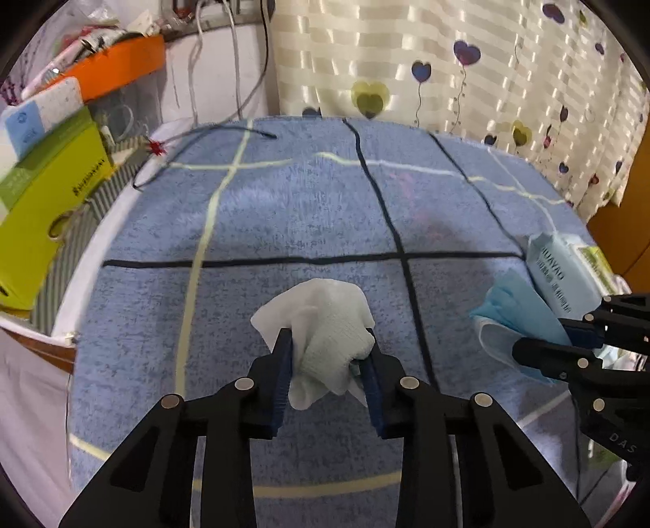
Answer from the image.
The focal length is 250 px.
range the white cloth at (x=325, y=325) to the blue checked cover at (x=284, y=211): 14.3 centimeters
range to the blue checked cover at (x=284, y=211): 22.1 centimeters
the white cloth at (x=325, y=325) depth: 10.7 centimeters
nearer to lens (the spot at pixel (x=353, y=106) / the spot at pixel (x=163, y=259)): the spot at pixel (x=163, y=259)
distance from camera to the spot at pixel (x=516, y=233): 24.6 centimeters
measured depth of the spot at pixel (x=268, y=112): 43.6 centimeters
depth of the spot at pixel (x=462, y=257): 20.7 centimeters
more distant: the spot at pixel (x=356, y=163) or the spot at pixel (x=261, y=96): the spot at pixel (x=261, y=96)
